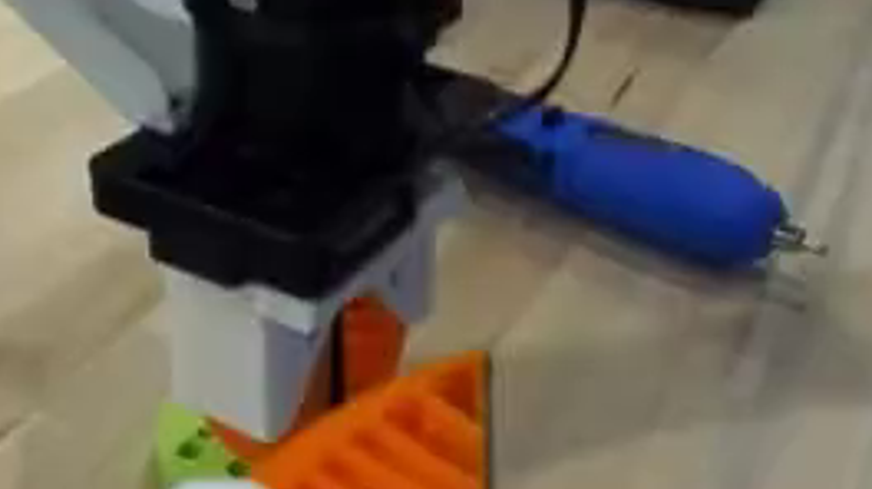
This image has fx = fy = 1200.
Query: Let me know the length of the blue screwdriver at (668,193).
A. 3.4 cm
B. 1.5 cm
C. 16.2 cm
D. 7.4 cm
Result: C
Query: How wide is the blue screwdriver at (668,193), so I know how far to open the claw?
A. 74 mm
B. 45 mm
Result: B
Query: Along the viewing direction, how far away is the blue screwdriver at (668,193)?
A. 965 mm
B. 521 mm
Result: B
